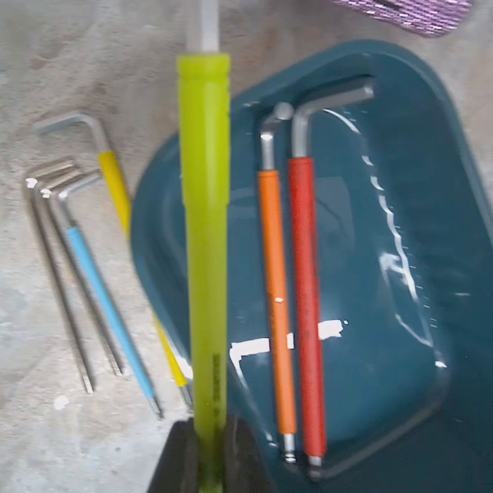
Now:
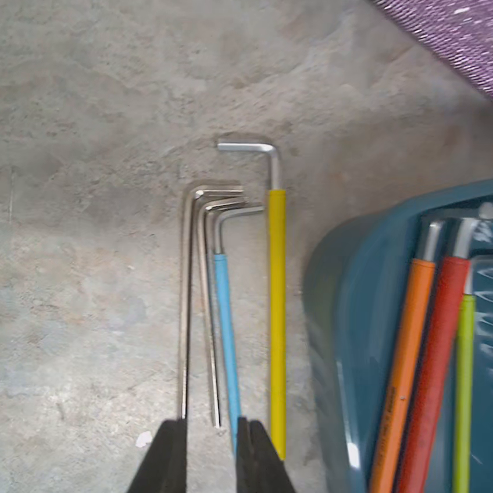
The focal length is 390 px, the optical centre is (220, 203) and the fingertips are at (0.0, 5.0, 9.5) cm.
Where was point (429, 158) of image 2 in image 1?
[253, 68]
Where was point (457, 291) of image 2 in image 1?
[305, 189]
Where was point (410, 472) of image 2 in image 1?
[306, 362]
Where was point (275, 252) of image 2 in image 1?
[122, 210]
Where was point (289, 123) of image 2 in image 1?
[101, 84]
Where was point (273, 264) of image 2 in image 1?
[123, 222]
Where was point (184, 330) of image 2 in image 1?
[62, 304]
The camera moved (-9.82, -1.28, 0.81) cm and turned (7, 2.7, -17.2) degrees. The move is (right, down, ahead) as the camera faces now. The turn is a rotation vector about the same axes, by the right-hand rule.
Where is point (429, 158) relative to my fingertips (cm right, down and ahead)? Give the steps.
In image 1: (253, 68)
Lens distortion: small
Without the rotation = (253, 68) rotated by (-7, -2.7, 17.2) degrees = (264, 132)
Shift in x = 264 - 429 = -165 px
Pixels from centre = 264 - 220 = 44 px
Depth = (focal length * move right - pixels from centre * move ahead) / shift = (390 * (-9.82) - 44 * 0.81) / (-165) = (-3829.8 - 35.64) / (-165) = -3865.44 / (-165) = 23.4 cm
Right of the camera: about 12.5 cm
Down from the camera: about -2.5 cm
From the fingertips = (right, down, depth) - fingertips = (12.5, -2.5, 23.4) - (0.0, 5.0, 9.5) = (12.5, -7.5, 13.9) cm
Between the fingers? no
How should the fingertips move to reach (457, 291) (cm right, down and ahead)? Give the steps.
In image 1: (305, 189)
Lens distortion: small
Without the rotation = (305, 189) rotated by (-7, -2.7, 17.2) degrees = (280, 259)
Shift in x = 280 - 457 = -177 px
Pixels from centre = 280 - 220 = 60 px
Depth = (focal length * move right - pixels from centre * move ahead) / shift = (390 * (-9.82) - 60 * 0.81) / (-177) = (-3829.8 - 48.6) / (-177) = -3878.4 / (-177) = 21.9 cm
Right of the camera: about 13.3 cm
Down from the camera: about 4.6 cm
From the fingertips = (right, down, depth) - fingertips = (13.3, 4.6, 21.9) - (0.0, 5.0, 9.5) = (13.3, -0.4, 12.4) cm
Between the fingers? no
